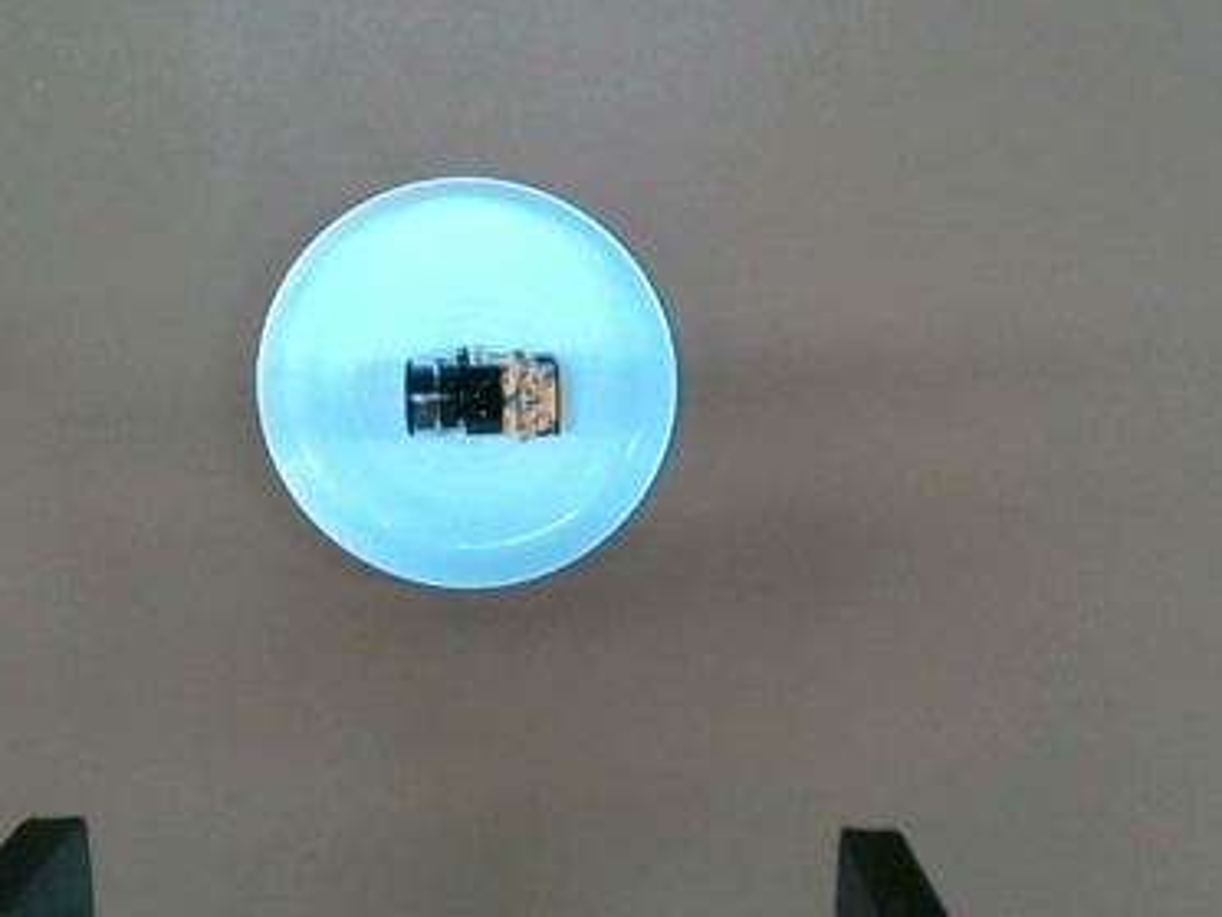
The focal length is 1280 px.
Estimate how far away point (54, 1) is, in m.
0.544
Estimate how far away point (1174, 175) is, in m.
0.569
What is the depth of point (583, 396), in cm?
58.2
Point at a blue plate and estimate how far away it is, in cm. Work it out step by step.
Pixel: (471, 534)
Edge pixels: (257, 384), (678, 384)
Apparent size = 678 − 257 = 421 px
Real size ≈ 18.6 cm
Distance from the camera = focal length × real size ÷ apparent size = 1280 × 18.6 ÷ 421 = 56.6 cm
